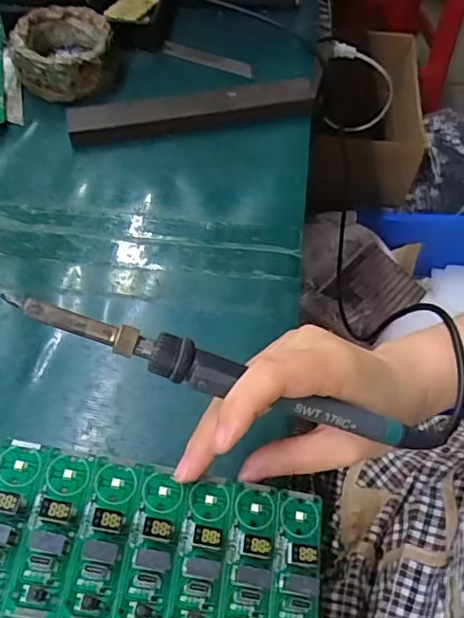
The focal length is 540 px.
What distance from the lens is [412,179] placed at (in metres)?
1.092

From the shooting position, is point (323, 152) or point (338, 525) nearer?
point (338, 525)

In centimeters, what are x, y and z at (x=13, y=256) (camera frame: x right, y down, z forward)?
(-15.9, -3.8, 39.3)

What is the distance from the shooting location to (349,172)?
1083 millimetres

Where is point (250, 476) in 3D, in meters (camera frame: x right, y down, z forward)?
(0.009, 0.080, 0.254)

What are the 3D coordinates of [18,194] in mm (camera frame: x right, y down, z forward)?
(-168, -90, 426)

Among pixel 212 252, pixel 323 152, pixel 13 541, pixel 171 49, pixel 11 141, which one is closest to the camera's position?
pixel 13 541

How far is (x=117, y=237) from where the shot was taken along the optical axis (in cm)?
40.7

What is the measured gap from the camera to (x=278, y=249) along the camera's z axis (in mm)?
402

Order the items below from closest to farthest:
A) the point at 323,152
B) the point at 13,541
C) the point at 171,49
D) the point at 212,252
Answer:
1. the point at 13,541
2. the point at 212,252
3. the point at 171,49
4. the point at 323,152

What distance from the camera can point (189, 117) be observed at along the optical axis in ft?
1.507

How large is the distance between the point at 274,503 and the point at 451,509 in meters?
0.164

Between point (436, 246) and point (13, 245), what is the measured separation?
92.8 centimetres

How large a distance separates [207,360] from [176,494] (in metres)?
0.066

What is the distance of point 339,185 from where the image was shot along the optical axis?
3.655 ft

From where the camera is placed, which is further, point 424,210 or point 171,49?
point 424,210

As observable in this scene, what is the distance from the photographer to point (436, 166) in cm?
108.3

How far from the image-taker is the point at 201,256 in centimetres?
40.0

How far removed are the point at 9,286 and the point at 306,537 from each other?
26.3cm

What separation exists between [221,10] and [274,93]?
12.5 centimetres

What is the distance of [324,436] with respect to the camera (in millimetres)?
255

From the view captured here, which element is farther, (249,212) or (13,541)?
(249,212)

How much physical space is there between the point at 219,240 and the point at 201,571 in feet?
0.800
